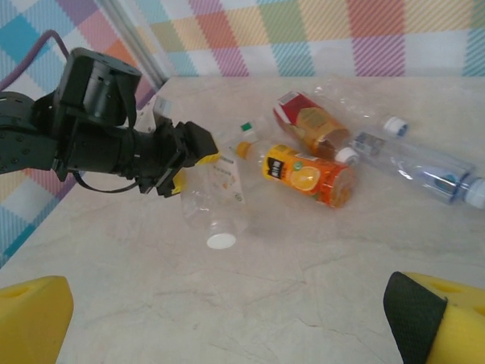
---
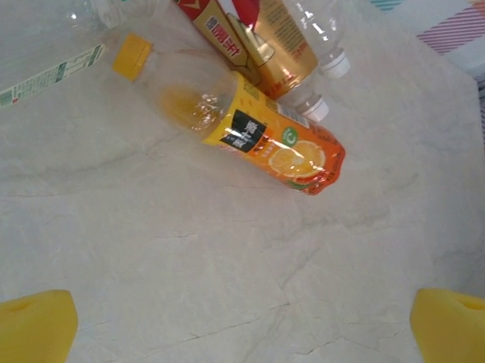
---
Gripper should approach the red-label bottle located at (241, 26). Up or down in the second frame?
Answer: up
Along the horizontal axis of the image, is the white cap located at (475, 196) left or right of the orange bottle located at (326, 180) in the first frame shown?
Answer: right
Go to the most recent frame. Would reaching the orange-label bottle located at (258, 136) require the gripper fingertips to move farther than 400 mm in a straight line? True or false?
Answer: False.
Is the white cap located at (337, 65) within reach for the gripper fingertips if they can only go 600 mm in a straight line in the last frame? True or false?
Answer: True.
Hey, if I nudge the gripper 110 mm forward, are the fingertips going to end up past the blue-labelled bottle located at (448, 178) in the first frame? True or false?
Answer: False.
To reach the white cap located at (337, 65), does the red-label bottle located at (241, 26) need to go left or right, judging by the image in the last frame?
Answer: right
